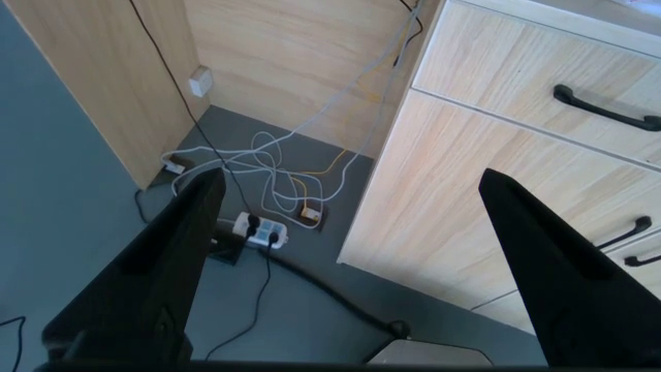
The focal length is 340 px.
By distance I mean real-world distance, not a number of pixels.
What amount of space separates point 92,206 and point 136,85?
0.425 metres

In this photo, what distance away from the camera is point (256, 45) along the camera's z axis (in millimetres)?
1062

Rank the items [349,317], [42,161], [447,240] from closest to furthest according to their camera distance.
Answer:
[447,240]
[349,317]
[42,161]

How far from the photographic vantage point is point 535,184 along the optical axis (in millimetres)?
556

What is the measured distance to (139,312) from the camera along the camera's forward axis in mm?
72

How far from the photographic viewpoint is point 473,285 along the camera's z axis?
918 mm

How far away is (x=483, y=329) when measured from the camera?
3.489 ft

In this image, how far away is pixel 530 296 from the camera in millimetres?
103

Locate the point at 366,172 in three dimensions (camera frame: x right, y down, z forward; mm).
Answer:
(133, -65, 1273)

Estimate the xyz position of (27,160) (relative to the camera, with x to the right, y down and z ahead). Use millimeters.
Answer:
(-984, -95, 1135)

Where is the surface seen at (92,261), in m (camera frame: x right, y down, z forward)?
(-0.689, 0.209, 1.008)

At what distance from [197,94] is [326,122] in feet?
1.498

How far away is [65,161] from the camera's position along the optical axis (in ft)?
3.774

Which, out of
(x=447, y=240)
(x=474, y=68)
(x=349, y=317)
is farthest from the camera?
(x=349, y=317)

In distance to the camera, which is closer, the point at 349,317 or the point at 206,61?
the point at 349,317

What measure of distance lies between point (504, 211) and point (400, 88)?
37.89 inches

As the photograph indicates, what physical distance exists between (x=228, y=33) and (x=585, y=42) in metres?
0.955

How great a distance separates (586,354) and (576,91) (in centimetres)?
43.7

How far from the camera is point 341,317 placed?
3.379ft

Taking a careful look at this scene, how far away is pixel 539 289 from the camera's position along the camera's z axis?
98 millimetres

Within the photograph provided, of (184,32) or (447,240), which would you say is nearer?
(447,240)

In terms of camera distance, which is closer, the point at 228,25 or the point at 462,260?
the point at 462,260

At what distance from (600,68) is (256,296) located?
36.89 inches
